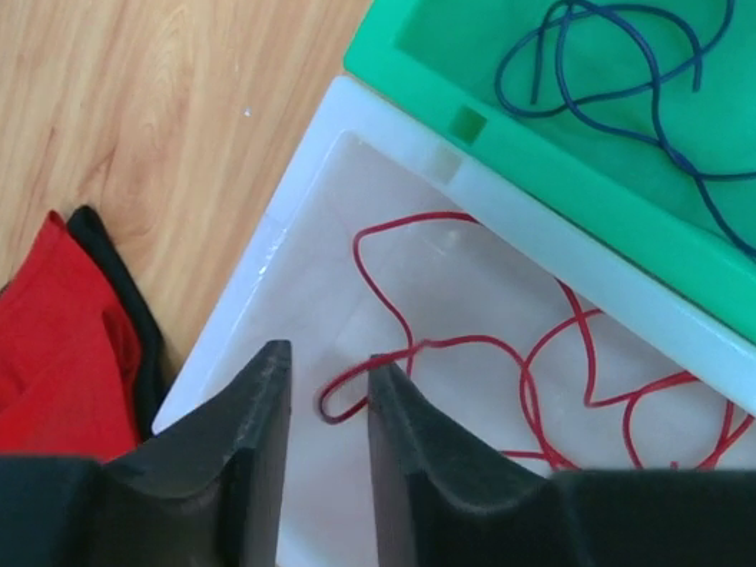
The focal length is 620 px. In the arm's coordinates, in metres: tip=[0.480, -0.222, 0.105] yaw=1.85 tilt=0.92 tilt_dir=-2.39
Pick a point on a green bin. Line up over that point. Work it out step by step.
Green bin: pixel (573, 192)
Where the gripper would land: (451, 320)
Error right in the picture: about 0.053 m
Error up in the picture: about 0.040 m
Picture right, in the arm's axes = (cos(yaw), sin(yaw)) = (cos(1.85), sin(1.85)) = (-0.276, 0.961)
Picture up, in the arm's axes = (-sin(yaw), cos(yaw)) = (-0.961, -0.276)
Move = error right * picture right + error up * picture up = 0.053 * (-0.276, 0.961) + 0.040 * (-0.961, -0.276) = (-0.053, 0.040) m
New position = tip + move = (0.480, -0.222) + (-0.053, 0.040) = (0.427, -0.182) m
Distance to move = sqrt((-0.053)^2 + 0.040^2) = 0.066 m
Lined up before moving (within 0.02 m)? 0.066 >= 0.02, so no
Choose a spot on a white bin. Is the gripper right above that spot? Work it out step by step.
White bin: pixel (287, 242)
Where the gripper would land: (451, 320)
Error right in the picture: about -0.018 m
Error up in the picture: about 0.029 m
Picture right, in the arm's axes = (cos(yaw), sin(yaw)) = (cos(1.85), sin(1.85)) = (-0.276, 0.961)
Picture up, in the arm's axes = (-sin(yaw), cos(yaw)) = (-0.961, -0.276)
Move = error right * picture right + error up * picture up = -0.018 * (-0.276, 0.961) + 0.029 * (-0.961, -0.276) = (-0.023, -0.025) m
New position = tip + move = (0.480, -0.222) + (-0.023, -0.025) = (0.457, -0.247) m
Distance to move = sqrt((-0.023)^2 + (-0.025)^2) = 0.034 m
Lined up (within 0.02 m)? 0.034 >= 0.02, so no
